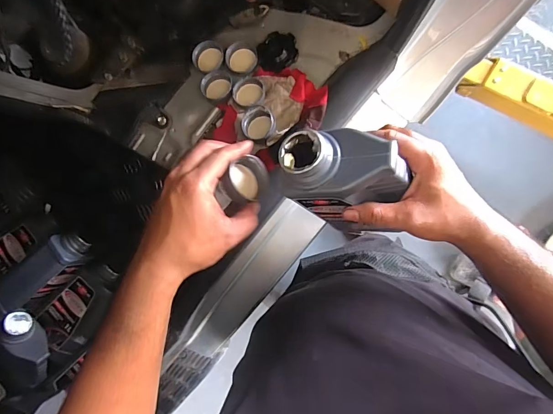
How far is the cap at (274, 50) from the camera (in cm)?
56.3
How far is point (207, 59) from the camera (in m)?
0.574
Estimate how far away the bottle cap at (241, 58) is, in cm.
58.0
